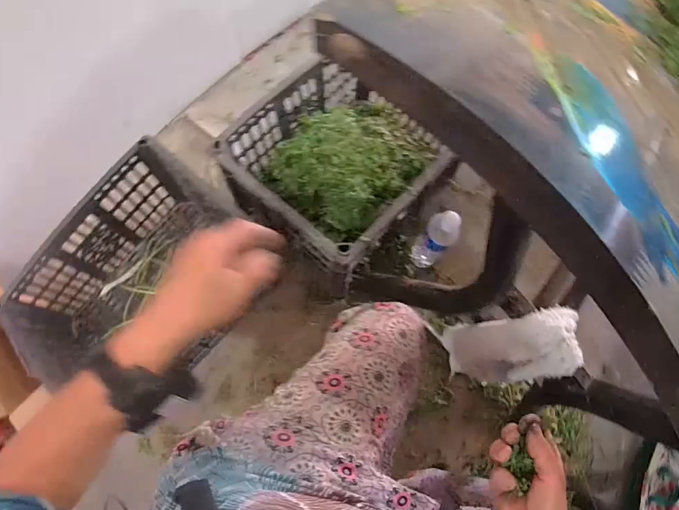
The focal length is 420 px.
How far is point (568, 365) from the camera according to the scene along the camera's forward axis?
0.489 m

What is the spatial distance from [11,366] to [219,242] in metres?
0.876

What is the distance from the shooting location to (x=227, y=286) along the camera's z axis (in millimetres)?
301

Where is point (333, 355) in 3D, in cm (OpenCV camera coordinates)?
(-0.5, 11.1, 45.8)

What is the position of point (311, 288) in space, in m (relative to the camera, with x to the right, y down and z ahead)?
(-0.064, 0.079, 0.976)

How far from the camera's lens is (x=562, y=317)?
0.509 metres

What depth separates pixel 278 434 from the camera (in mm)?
364

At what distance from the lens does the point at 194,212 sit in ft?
3.330

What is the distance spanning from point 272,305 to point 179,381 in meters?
0.621

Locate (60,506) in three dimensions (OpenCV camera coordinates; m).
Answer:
(-0.187, 0.172, 0.204)

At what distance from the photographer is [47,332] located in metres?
0.776

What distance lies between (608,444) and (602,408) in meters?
0.633

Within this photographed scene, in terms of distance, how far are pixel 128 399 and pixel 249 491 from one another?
138mm

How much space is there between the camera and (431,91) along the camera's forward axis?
0.244 meters

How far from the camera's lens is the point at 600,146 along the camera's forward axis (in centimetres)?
23.4

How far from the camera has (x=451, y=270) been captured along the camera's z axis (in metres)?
0.996
